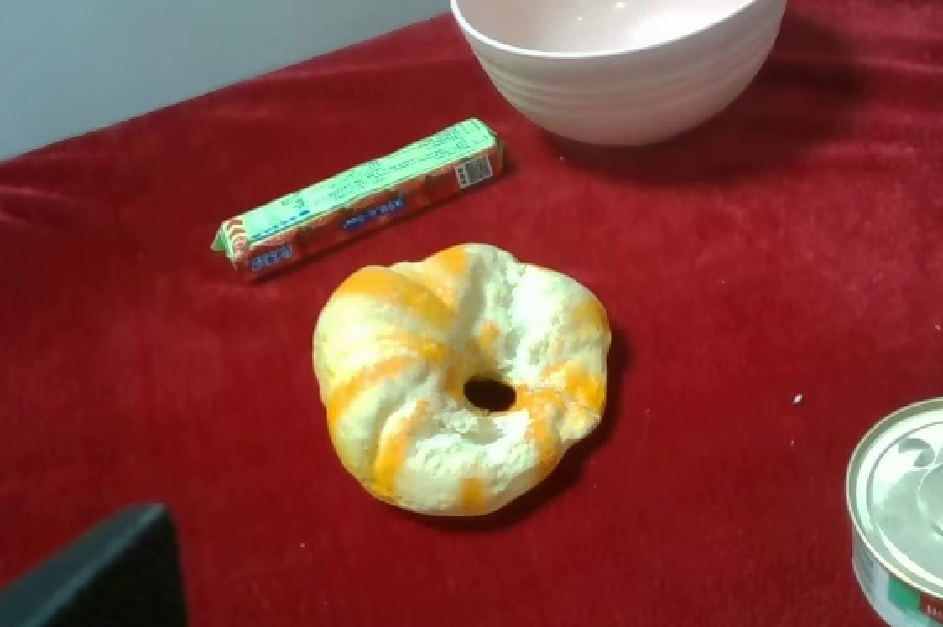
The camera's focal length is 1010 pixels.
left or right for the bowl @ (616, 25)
right

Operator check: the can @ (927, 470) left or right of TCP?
right

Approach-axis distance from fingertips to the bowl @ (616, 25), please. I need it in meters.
0.426

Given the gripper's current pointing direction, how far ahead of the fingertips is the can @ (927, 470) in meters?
0.138

